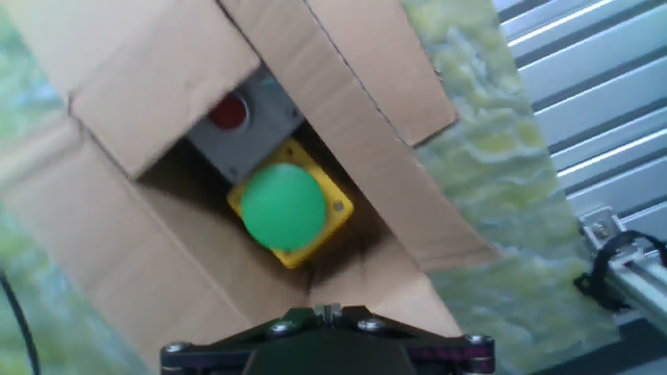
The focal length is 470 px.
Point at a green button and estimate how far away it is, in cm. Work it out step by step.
Location: (283, 204)
Opposite edges: (253, 177), (314, 238)
Size in the image = √((314 − 253)² + (238 − 177)²) = 86 px
Actual size ≈ 5.7 cm
Distance = focal length × actual size ÷ size in the image = 470 × 5.7 ÷ 86 = 31.2 cm
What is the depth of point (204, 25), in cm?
23.7
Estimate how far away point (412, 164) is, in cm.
21.3
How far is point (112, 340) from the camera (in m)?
0.450
